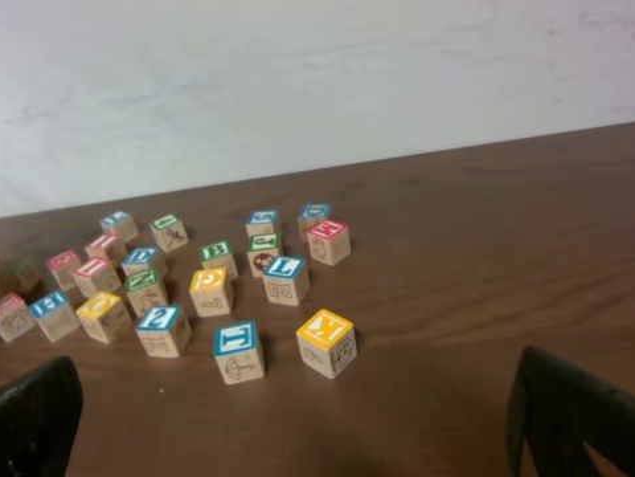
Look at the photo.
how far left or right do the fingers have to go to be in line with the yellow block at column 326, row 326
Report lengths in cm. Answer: right by 2.5 cm
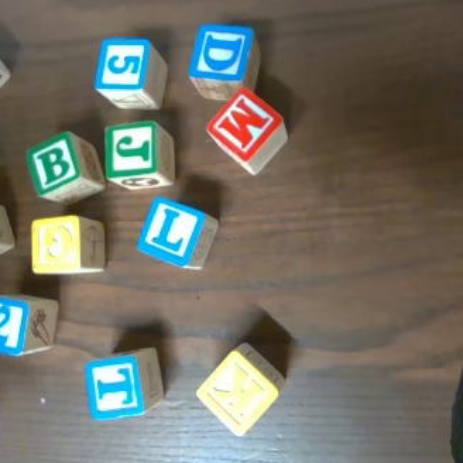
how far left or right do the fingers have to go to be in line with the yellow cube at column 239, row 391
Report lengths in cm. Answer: right by 1.3 cm
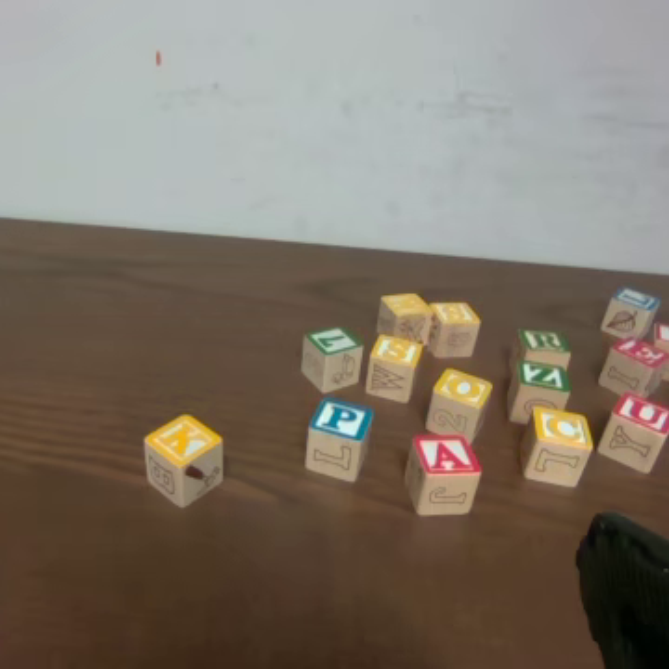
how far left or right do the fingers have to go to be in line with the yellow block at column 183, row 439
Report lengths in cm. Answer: left by 4.9 cm
